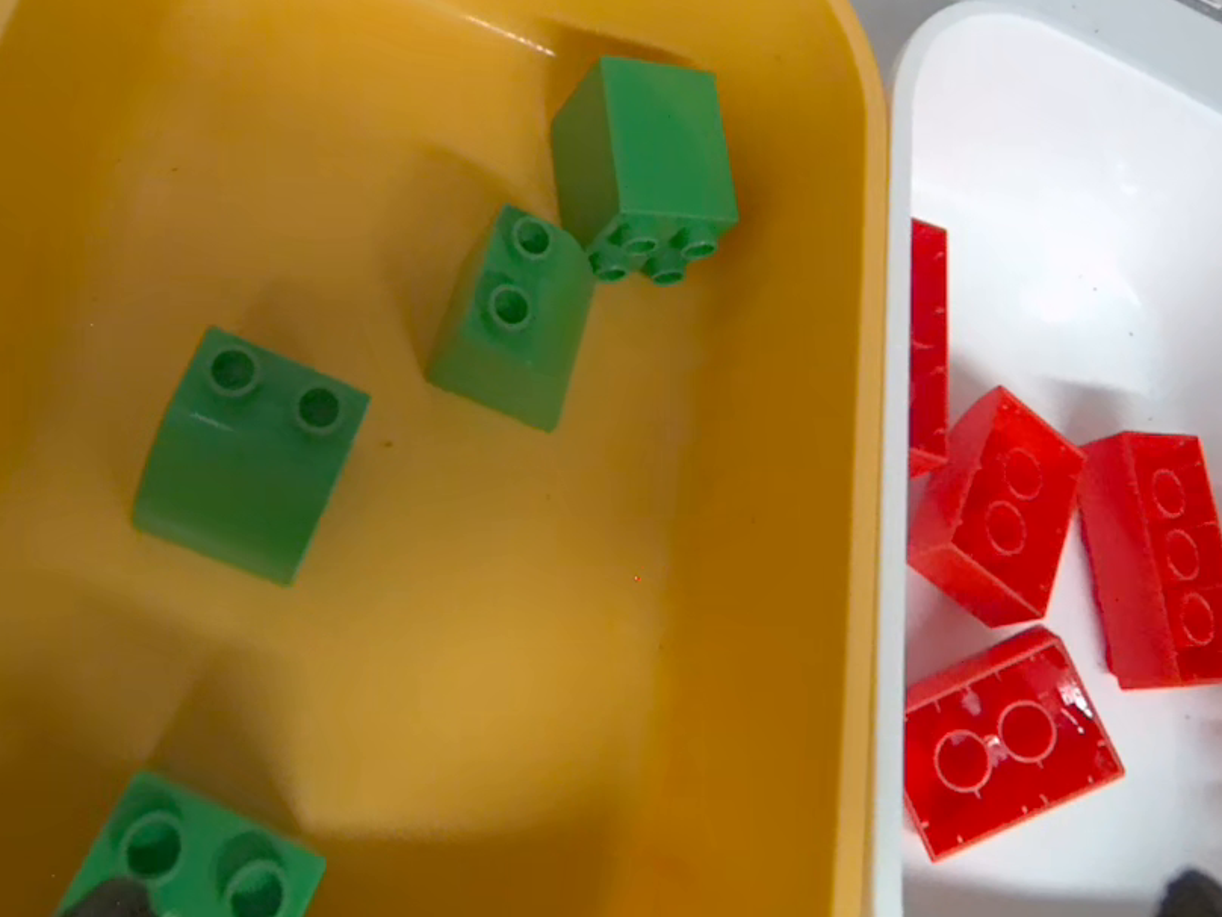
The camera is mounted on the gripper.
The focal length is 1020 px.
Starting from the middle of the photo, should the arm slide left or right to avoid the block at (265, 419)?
Right

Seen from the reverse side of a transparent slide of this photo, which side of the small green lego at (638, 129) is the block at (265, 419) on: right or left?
Right

